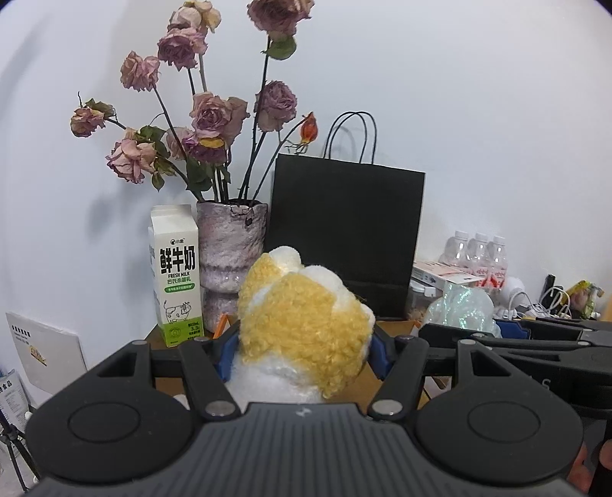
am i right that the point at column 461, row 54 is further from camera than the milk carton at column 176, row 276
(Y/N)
Y.

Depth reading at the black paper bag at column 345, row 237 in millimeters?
471 millimeters.

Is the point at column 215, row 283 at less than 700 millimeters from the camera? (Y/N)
Y.

